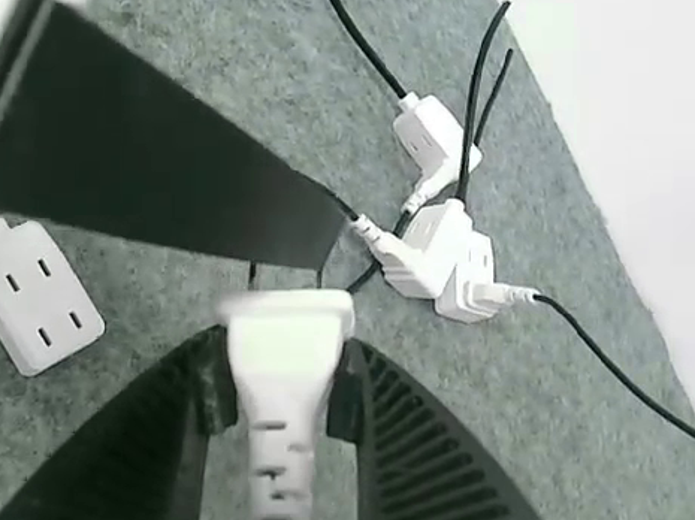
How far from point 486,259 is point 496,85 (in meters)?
0.157

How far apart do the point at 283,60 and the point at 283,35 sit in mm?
17

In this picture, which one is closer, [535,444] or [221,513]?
[221,513]

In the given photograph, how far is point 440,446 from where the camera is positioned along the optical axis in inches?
3.96

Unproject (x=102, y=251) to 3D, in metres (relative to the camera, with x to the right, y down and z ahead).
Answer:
(-0.104, -0.003, 0.283)

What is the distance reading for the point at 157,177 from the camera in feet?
0.288

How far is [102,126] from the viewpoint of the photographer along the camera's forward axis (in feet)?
0.252

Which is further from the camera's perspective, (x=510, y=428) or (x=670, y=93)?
(x=670, y=93)

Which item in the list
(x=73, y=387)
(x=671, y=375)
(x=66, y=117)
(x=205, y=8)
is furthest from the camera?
(x=671, y=375)

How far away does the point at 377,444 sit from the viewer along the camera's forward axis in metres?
0.103

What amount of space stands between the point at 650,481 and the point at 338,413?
41.3 cm

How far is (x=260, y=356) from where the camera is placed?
128 mm

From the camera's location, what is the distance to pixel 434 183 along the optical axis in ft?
1.279

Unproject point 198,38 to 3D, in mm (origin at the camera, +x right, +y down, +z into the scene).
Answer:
(-77, -114, 343)

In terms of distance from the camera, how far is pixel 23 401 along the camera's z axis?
249 mm

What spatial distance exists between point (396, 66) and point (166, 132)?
0.364 metres

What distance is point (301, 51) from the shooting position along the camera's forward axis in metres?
0.384

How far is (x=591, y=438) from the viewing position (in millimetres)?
440

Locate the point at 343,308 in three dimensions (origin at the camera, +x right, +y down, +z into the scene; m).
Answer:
(-0.001, 0.010, 0.134)

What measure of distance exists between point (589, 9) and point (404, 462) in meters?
0.489

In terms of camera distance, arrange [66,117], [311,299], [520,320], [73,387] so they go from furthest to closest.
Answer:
[520,320] → [73,387] → [311,299] → [66,117]

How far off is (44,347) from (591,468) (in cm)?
33.4

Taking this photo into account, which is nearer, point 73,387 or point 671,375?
point 73,387
